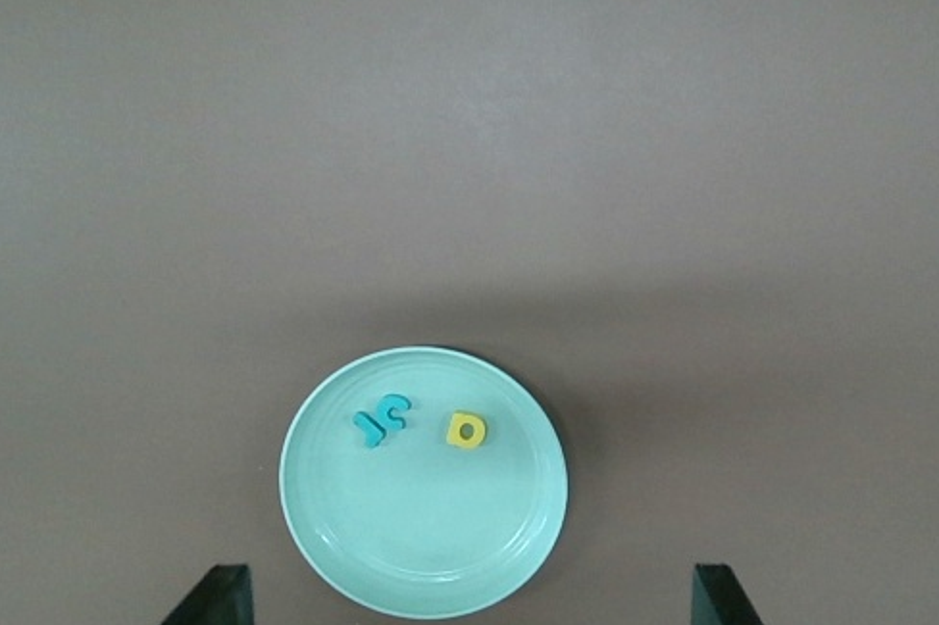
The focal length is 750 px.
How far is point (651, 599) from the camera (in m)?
0.547
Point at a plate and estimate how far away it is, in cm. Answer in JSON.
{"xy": [424, 525], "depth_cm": 53.6}
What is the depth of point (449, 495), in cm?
53.2
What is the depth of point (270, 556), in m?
0.547
